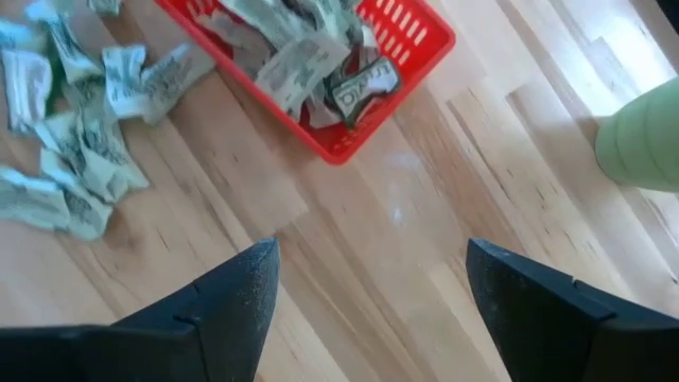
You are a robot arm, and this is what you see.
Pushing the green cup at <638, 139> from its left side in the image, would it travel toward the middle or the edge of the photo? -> the edge
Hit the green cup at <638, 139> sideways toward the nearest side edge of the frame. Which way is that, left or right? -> right
